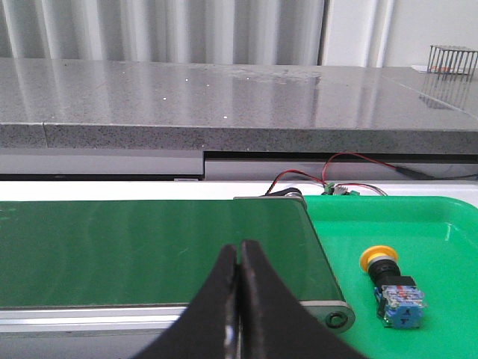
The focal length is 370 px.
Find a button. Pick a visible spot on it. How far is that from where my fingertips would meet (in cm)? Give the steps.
Where the fingertips would meet: pixel (246, 271), depth ~ 11.7 cm
Button: pixel (391, 283), depth ~ 33.5 cm
Ahead = object depth - fingertip depth = 33.5 - 11.7 = 21.8 cm
Right of the fingertips ~ 13.7 cm
Down from the fingertips ~ 7.0 cm
Straight-line distance = sqrt(ahead**2 + right**2 + down**2) = sqrt(21.8**2 + 13.7**2 + 7.0**2) = 26.7 cm
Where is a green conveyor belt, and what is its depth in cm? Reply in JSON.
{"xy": [149, 247], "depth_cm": 31.9}
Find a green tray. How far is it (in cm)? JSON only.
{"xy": [448, 224], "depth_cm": 47.8}
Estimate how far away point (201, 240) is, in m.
0.330
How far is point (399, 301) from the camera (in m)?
0.319
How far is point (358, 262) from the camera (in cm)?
41.0
